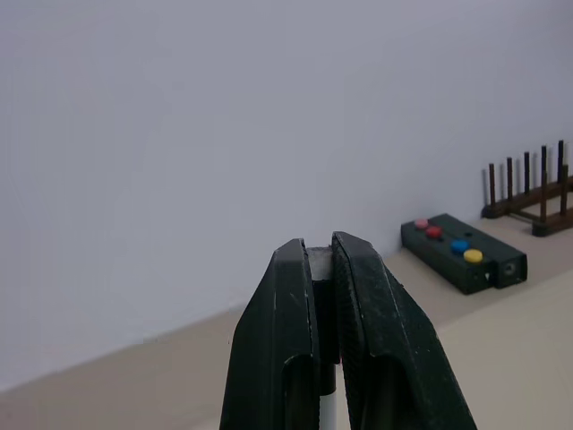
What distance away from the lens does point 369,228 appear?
0.574 m

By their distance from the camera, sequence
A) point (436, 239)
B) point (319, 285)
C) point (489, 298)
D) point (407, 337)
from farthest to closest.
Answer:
point (436, 239), point (489, 298), point (319, 285), point (407, 337)

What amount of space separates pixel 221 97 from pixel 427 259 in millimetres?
379

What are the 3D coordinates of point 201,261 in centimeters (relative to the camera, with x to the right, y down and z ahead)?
(-11.8, 6.0, 48.8)

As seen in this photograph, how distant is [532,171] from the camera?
647mm

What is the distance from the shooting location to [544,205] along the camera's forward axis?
559 mm

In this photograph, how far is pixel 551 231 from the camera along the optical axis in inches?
20.77

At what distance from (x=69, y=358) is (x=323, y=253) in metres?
0.512

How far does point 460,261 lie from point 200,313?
359mm

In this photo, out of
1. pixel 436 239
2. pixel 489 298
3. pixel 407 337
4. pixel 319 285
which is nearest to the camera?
pixel 407 337

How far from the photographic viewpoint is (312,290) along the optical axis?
0.233 ft

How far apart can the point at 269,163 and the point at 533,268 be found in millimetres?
378

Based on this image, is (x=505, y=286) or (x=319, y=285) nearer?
(x=319, y=285)

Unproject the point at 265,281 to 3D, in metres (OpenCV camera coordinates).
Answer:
(-0.005, 0.014, 0.077)

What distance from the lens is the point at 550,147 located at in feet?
2.116

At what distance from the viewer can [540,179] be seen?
655mm

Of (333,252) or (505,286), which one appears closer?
(333,252)

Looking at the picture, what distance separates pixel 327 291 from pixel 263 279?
0.054 ft

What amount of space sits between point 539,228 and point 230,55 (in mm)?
516

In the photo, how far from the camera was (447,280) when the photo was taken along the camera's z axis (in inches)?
19.36

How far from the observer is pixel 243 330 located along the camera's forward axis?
0.220ft

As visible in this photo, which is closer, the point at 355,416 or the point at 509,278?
the point at 355,416

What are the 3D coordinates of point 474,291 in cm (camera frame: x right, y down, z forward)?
(23.7, 9.4, 45.0)
